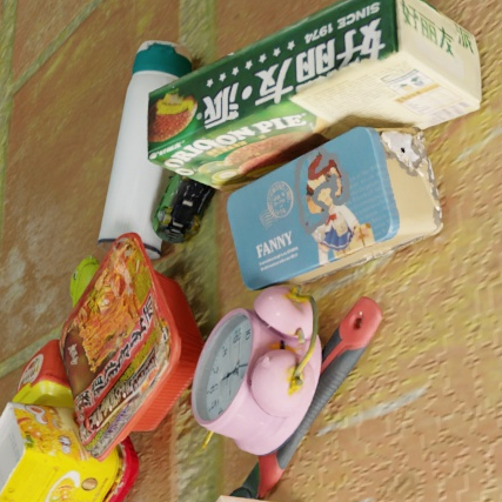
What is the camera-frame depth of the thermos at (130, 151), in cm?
112.1
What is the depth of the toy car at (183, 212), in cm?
105.6
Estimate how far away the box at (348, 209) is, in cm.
83.6
